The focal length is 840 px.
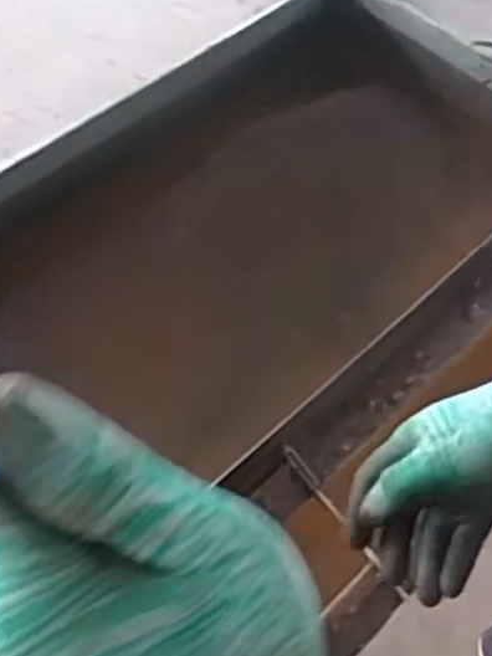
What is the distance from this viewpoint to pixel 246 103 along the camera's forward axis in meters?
1.063

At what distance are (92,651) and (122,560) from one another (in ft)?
0.070

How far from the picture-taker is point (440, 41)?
1014 mm

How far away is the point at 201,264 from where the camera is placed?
108.8 centimetres

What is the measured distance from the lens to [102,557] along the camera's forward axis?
20.7 centimetres

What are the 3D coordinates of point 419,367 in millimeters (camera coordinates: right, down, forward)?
(156, 35, 744)

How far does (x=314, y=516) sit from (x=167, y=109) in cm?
55.5

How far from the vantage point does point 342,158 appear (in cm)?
106.1

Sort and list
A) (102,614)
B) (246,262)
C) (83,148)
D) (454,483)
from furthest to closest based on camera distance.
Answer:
(246,262) → (83,148) → (454,483) → (102,614)

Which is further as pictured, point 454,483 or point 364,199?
point 364,199

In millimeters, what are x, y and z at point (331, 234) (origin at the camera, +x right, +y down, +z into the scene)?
(110, -120, 1067)

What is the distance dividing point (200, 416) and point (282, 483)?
402 mm

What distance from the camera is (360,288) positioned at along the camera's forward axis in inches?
41.32

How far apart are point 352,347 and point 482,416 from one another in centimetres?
54.2

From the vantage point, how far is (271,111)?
107.8 centimetres

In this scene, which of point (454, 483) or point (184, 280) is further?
point (184, 280)

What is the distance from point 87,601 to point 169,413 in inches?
34.92

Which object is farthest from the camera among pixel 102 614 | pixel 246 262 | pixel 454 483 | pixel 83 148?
pixel 246 262

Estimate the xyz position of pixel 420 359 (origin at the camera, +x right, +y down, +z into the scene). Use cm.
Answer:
(15.8, 2.8, 75.1)

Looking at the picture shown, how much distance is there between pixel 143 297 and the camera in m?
1.095

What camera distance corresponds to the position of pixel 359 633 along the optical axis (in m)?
0.624

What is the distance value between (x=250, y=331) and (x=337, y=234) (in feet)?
0.546

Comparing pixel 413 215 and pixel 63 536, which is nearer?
pixel 63 536
